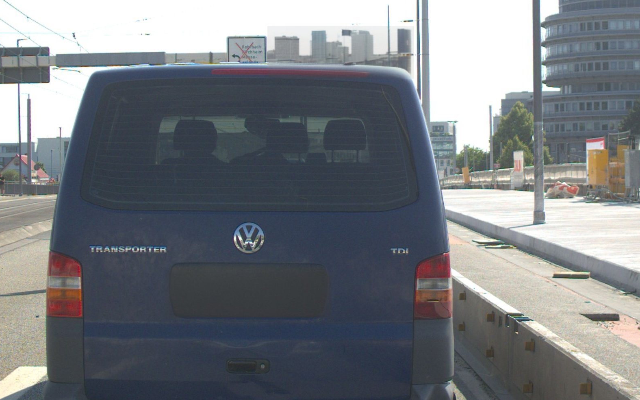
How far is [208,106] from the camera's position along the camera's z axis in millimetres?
5793

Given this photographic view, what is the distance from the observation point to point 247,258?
5767 millimetres

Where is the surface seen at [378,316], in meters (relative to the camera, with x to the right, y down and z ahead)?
(0.25, 0.48, 5.82)

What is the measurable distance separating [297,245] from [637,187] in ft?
124

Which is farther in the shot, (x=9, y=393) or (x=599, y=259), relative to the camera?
(x=599, y=259)

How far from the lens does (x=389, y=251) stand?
583cm

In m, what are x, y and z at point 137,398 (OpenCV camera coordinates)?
(-0.76, 0.82, 5.82)

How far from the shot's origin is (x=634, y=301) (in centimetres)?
1591

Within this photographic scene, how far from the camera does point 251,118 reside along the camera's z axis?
5887mm

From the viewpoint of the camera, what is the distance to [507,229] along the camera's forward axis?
94.9 ft

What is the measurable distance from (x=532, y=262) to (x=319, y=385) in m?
16.2

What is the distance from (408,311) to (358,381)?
0.36 m

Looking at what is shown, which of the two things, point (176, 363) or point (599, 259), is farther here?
point (599, 259)

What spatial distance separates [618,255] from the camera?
1953cm

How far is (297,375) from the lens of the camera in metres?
5.77

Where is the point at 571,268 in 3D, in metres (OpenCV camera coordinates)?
(3.73, 1.01, 20.73)

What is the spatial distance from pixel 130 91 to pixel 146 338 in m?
1.04

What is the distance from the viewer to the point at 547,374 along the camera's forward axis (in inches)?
312

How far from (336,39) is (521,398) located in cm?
6856

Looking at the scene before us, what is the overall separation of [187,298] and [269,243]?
1.35 ft

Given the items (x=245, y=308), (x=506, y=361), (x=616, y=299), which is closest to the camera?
(x=245, y=308)

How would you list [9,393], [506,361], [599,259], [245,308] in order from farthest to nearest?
[599,259] > [506,361] > [9,393] > [245,308]
